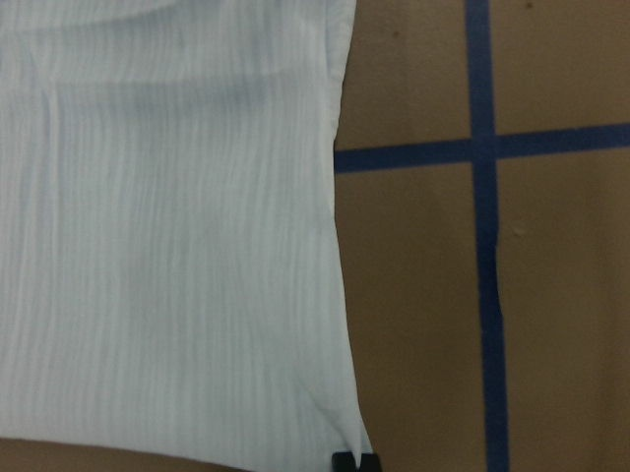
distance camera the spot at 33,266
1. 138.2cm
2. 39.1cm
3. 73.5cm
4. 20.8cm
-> 4
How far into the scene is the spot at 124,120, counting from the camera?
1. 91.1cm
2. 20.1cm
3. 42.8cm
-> 2
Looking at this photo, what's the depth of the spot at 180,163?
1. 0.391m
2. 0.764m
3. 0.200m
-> 3
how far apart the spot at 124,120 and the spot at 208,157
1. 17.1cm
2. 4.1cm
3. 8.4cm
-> 2
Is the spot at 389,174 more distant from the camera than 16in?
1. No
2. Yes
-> 1
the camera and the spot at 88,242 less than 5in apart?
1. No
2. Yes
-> 1
